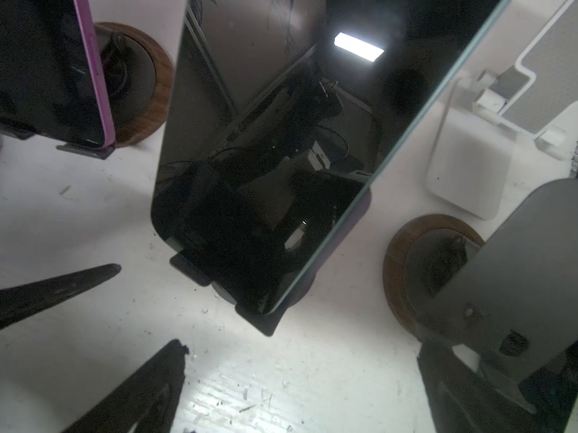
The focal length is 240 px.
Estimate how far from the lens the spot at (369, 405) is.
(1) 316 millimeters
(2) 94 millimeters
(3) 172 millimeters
(3) 172 millimeters

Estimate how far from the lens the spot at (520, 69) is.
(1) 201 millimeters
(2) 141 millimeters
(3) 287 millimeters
(2) 141 millimeters

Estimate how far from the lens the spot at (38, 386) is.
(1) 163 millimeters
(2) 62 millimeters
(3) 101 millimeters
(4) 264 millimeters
(1) 163 millimeters

